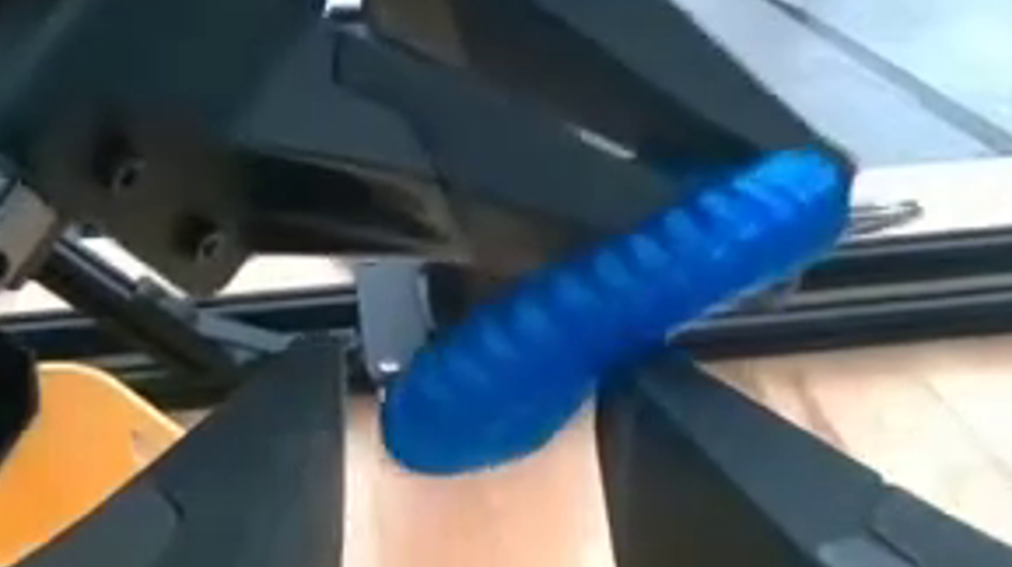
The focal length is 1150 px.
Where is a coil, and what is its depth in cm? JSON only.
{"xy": [614, 306], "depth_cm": 10.0}
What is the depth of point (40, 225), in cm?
14.4
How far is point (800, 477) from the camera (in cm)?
7.6
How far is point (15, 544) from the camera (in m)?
0.457
